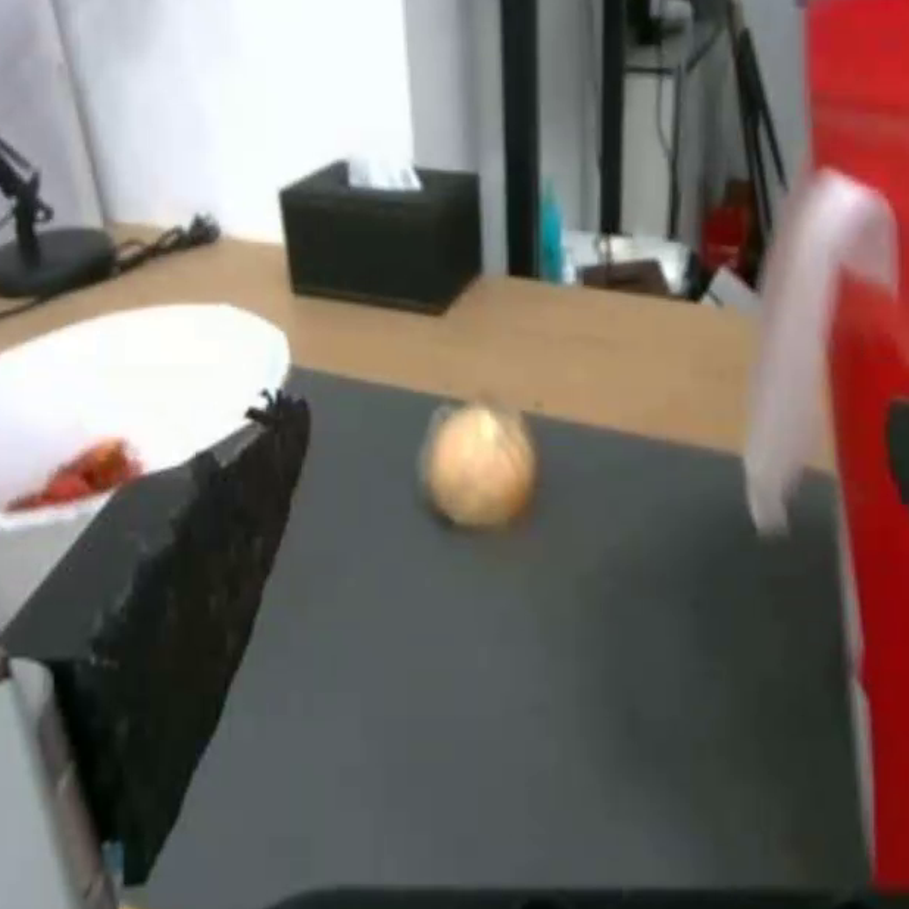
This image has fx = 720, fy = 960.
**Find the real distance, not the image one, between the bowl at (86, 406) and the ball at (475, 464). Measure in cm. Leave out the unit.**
31.1

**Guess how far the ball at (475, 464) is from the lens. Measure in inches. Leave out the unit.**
20.2

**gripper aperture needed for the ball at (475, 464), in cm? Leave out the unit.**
8.4

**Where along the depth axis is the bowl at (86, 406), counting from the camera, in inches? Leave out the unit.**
21.7

